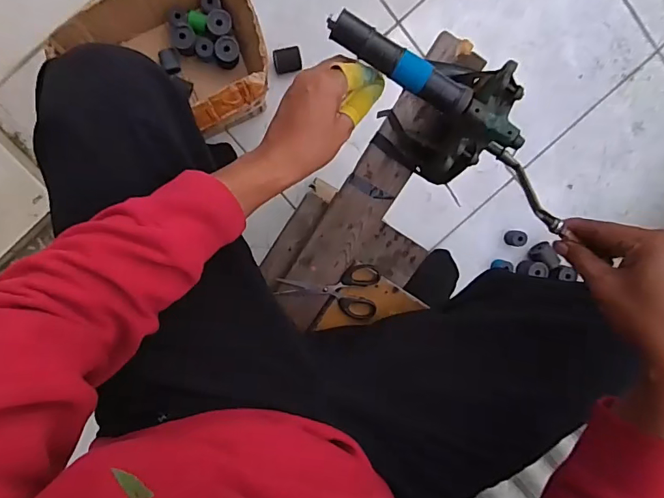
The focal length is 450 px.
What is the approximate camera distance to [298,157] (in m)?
0.438

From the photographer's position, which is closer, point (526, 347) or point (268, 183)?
point (268, 183)

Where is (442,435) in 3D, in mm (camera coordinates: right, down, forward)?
(148, 252, 606)

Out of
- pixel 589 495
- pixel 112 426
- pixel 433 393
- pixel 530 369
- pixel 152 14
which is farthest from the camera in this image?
pixel 152 14

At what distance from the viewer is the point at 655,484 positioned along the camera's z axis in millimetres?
369

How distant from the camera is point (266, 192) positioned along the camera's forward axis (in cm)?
43.1

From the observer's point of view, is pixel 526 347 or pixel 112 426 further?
pixel 526 347

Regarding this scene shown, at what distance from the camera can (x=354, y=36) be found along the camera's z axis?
0.452m

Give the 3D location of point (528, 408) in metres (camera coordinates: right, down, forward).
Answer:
(0.236, 0.194, 0.553)

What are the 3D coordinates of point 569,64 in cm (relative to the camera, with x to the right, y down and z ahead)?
(49.2, -38.4, 97.6)

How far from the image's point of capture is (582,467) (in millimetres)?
420

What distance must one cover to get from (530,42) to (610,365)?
731 mm

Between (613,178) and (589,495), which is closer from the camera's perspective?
(589,495)

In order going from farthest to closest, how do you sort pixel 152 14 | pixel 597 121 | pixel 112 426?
pixel 597 121, pixel 152 14, pixel 112 426

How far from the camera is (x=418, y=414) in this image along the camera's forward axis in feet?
2.062

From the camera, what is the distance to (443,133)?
0.546 meters

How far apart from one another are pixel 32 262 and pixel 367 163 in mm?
390

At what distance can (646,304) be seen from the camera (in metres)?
0.364

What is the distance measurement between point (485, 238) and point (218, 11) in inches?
27.90

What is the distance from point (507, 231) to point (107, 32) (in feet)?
2.912

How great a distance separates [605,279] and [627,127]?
800 mm

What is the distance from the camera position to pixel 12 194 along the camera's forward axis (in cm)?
80.3

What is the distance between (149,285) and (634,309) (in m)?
0.402
